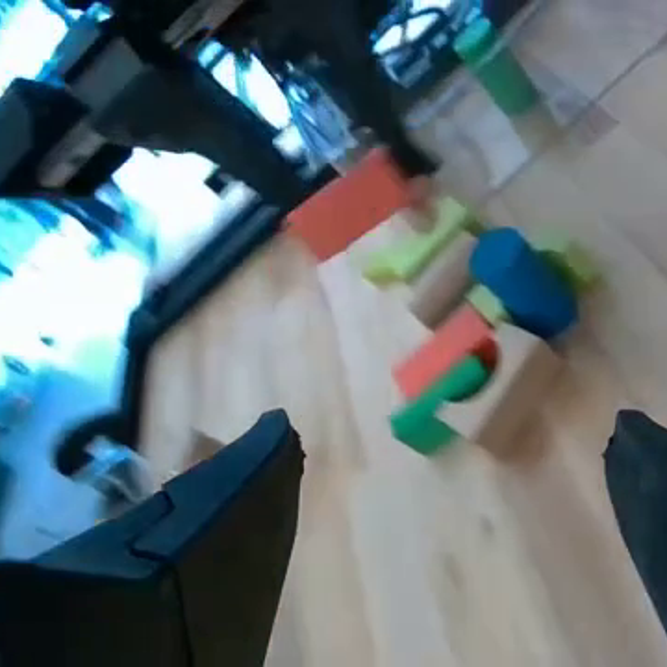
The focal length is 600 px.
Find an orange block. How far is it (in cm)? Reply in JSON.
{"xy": [360, 201], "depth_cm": 15.0}
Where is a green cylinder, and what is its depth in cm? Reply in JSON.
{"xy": [499, 73], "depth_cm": 42.1}
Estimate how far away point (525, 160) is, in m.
0.414
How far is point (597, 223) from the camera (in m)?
0.344
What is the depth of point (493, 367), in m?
0.311
